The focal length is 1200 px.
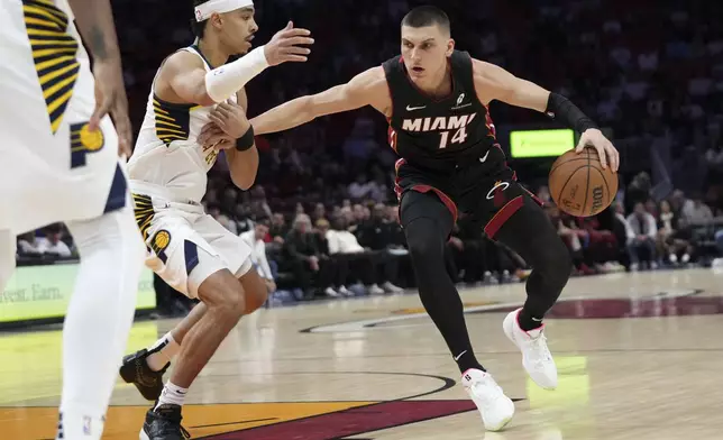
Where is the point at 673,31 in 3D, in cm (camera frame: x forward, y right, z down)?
(2881, 748, -452)

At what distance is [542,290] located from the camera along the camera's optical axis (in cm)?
615

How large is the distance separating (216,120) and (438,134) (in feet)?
3.84

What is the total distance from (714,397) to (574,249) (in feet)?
57.2

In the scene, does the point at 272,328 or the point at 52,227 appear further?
the point at 52,227

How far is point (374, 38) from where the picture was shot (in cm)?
2670

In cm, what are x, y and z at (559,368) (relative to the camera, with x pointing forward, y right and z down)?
(728, 120, 90)

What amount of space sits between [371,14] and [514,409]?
73.2 ft

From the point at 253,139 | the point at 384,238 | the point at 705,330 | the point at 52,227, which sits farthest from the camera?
the point at 384,238

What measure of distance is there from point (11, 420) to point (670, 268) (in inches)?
738

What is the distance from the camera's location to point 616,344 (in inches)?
338

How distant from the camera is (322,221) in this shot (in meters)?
18.9

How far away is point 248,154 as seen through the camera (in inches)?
223

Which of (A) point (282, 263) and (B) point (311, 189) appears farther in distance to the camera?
(B) point (311, 189)

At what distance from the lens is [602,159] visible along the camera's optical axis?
17.6 feet

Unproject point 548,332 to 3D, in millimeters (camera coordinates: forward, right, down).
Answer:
(9922, 1546, 933)

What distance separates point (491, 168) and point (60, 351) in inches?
233

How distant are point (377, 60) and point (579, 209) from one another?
816 inches

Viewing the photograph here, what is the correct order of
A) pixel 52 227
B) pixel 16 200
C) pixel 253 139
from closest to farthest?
pixel 16 200, pixel 253 139, pixel 52 227

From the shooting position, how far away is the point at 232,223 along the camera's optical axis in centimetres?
1755

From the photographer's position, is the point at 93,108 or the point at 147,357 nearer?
the point at 93,108

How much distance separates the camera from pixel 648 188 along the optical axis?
26281 mm

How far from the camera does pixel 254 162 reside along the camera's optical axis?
5.70 m
